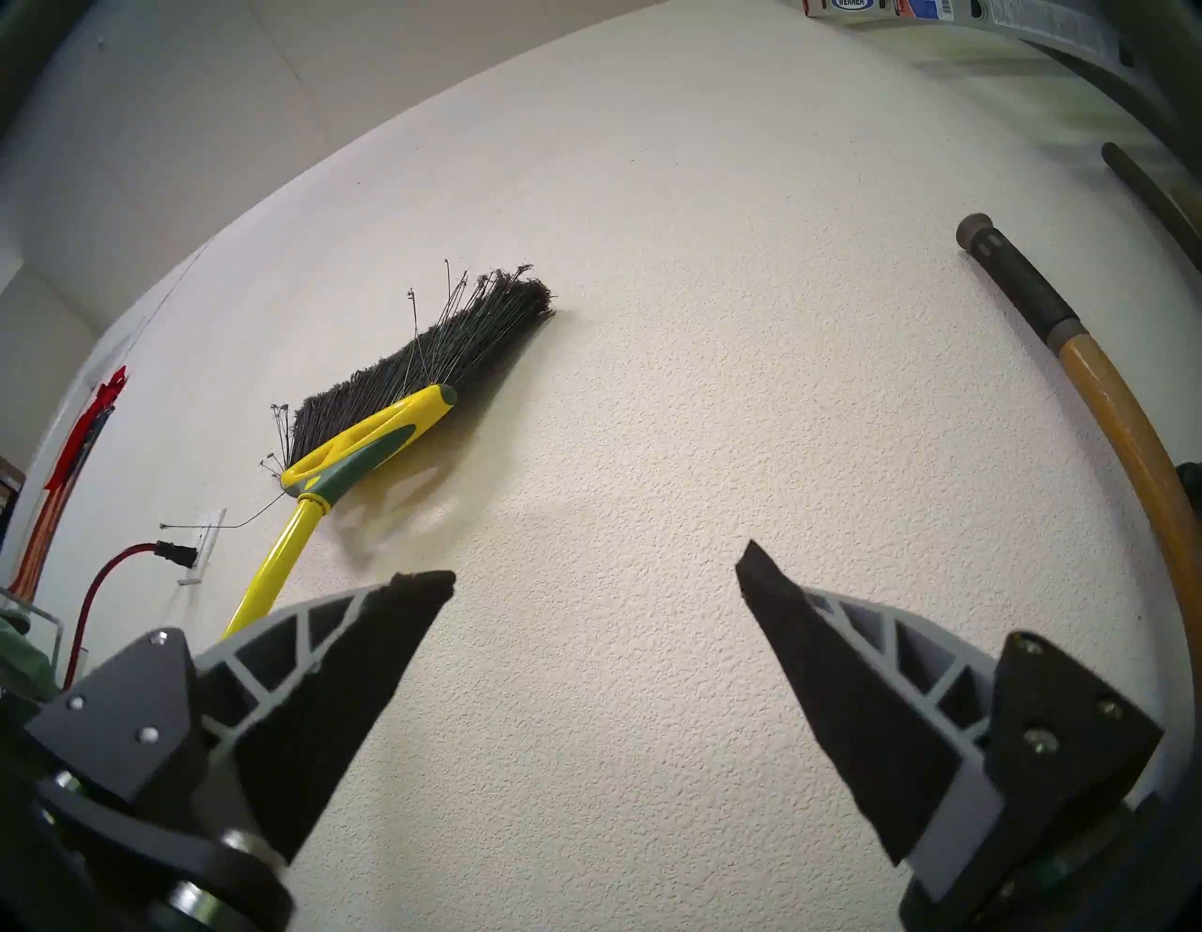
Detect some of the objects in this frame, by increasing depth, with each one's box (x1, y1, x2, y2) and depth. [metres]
- yellow broom: [223, 266, 552, 637], 0.482 m
- red power cord: [63, 541, 197, 691], 0.556 m
- white wall outlet: [177, 508, 226, 586], 0.586 m

